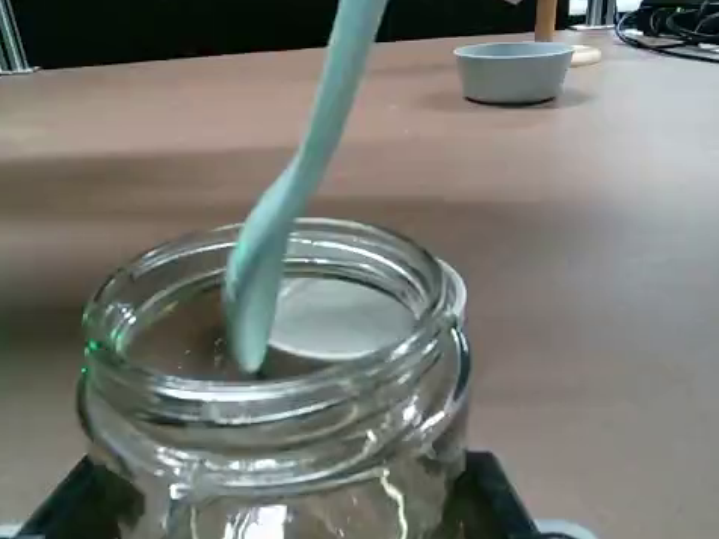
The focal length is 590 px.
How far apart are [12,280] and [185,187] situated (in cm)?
14.4

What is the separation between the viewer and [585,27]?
3.626ft

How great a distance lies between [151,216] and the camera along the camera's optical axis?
13.88 inches

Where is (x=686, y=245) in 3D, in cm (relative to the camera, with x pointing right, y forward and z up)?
(15.4, 28.4, 1.2)

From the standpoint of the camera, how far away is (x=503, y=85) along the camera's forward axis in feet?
1.85

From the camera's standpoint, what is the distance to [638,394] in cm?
18.9

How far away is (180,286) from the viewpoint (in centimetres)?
17.4

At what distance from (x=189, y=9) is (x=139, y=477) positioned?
3.664 ft

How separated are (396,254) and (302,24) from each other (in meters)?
1.02

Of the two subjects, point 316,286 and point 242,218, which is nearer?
point 316,286

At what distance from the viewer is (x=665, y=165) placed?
39.1 cm

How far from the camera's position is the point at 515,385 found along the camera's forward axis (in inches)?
7.71

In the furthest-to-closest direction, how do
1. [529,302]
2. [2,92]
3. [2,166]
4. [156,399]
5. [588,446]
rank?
[2,92], [2,166], [529,302], [588,446], [156,399]

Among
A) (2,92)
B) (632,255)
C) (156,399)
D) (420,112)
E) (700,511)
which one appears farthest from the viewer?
(2,92)

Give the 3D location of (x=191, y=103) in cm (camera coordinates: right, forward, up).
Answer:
(-20.3, 68.8, 20.0)

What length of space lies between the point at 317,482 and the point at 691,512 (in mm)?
97

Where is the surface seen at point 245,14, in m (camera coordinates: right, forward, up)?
(-0.214, 1.070, 0.478)

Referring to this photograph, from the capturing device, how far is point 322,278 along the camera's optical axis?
0.614 ft

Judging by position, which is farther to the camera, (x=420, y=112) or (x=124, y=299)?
(x=420, y=112)

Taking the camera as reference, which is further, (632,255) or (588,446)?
(632,255)

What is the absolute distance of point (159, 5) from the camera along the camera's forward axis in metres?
1.06

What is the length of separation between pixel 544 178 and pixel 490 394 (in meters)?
0.23

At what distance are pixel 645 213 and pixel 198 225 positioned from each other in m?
0.25
